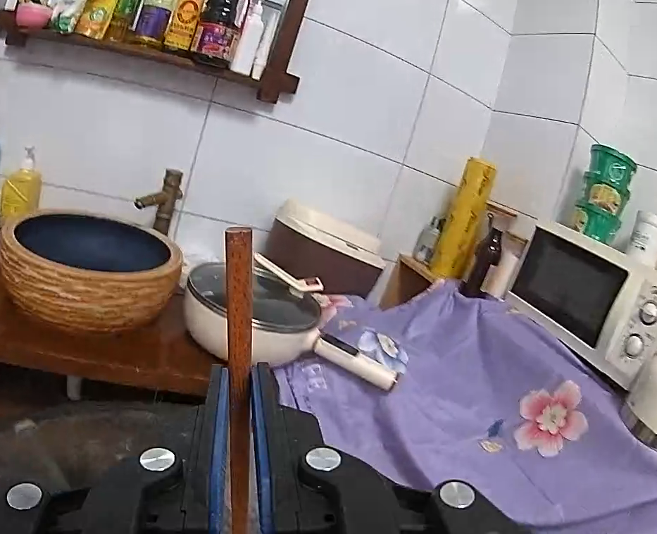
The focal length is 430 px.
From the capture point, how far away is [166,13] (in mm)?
814

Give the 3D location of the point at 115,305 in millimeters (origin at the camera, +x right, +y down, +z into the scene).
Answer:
(-365, 68, 678)

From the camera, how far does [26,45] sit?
76.4 centimetres

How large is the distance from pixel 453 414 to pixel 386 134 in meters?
0.80

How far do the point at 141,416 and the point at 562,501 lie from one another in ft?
2.50

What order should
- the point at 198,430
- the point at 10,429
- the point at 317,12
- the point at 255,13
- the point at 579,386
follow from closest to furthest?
the point at 198,430
the point at 10,429
the point at 579,386
the point at 255,13
the point at 317,12

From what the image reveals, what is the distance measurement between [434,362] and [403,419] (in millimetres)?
225

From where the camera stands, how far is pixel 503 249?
1130 millimetres

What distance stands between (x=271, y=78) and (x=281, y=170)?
10.26 inches

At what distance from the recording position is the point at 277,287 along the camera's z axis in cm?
93.5

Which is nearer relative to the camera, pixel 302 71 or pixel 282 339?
pixel 282 339

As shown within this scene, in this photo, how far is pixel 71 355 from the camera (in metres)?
0.64

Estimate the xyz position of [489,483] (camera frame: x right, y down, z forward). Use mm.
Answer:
(332, 411, 726)

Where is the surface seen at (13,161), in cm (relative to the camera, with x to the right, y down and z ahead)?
(-77.7, -27.2, 85.1)

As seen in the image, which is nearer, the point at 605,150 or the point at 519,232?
the point at 605,150

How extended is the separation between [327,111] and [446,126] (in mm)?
420

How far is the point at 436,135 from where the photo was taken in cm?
130.4

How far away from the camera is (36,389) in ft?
2.70

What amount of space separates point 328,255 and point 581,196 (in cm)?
71.1

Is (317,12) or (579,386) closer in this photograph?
(579,386)

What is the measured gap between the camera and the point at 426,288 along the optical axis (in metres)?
1.30

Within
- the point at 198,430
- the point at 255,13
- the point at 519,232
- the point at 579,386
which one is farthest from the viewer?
the point at 519,232

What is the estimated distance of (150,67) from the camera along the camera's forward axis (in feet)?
3.02
